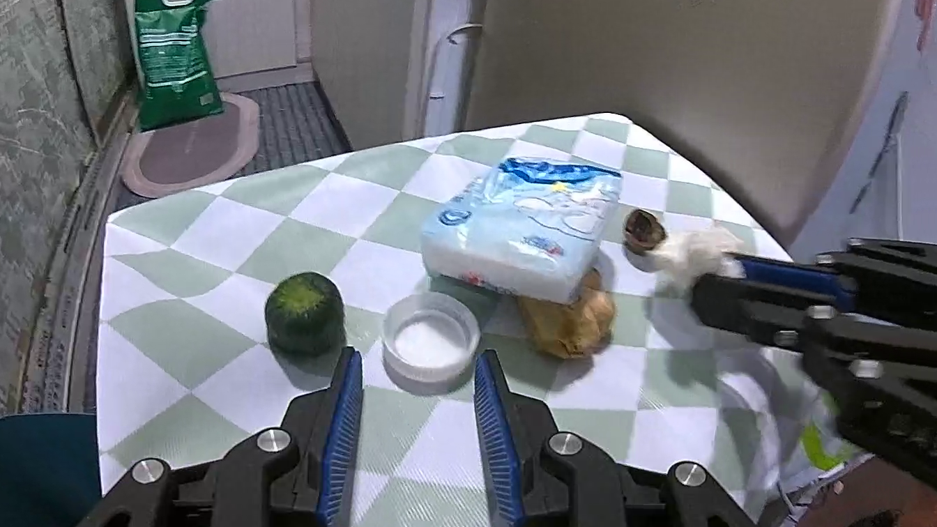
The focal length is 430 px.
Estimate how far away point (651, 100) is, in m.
0.268
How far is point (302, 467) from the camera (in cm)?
7.4
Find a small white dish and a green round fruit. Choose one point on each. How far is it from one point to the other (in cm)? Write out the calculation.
Small white dish: at (431, 345), depth: about 13.6 cm
Green round fruit: at (304, 312), depth: about 12.2 cm
Difference across the image: about 4.0 cm
Depth difference = 13.6 - 12.2 = 1.4 cm
Total distance = sqrt(difference across the image^2 + depth difference^2) = sqrt(4.0^2 + 1.4^2) = 4.2 cm
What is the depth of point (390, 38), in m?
0.572
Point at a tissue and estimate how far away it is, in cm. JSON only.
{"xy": [693, 253], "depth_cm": 12.0}
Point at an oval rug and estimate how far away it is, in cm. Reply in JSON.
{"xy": [191, 145], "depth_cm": 101.0}
